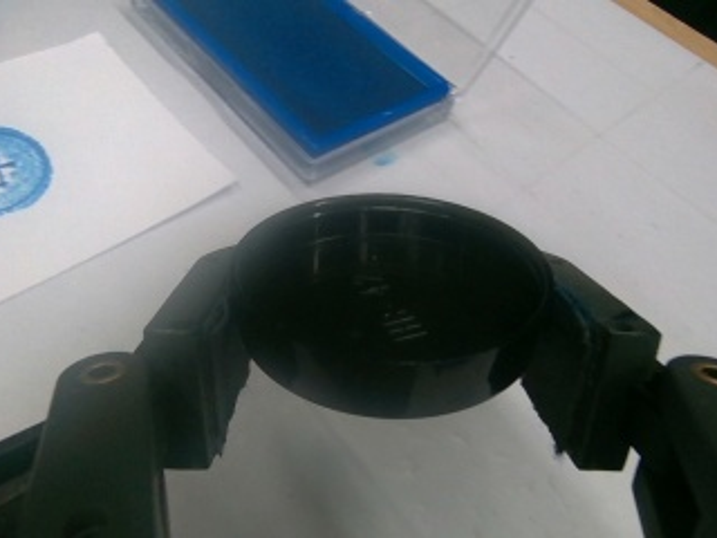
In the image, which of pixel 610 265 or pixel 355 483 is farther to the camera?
pixel 610 265

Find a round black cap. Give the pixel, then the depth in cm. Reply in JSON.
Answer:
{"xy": [393, 299], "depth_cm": 8.8}

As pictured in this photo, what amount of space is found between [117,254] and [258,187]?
56 millimetres

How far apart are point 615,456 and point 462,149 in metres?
0.17

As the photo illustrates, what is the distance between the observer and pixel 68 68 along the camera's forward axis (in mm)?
195

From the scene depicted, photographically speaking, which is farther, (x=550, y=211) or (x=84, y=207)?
(x=550, y=211)

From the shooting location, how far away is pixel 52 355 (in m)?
0.13

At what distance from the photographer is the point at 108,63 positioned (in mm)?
202

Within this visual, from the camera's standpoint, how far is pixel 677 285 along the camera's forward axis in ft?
0.67

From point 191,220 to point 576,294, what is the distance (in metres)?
0.13

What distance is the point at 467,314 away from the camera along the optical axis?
0.09 metres

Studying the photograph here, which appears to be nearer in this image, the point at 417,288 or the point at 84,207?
the point at 417,288

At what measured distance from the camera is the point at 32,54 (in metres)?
0.20

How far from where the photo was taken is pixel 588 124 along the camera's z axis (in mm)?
258

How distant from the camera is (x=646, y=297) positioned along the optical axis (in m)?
0.20

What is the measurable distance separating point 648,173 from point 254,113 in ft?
0.64

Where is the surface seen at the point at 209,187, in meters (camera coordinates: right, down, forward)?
(-0.055, -0.030, 0.177)

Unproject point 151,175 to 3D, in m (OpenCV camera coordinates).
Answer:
(-0.076, -0.034, 0.174)
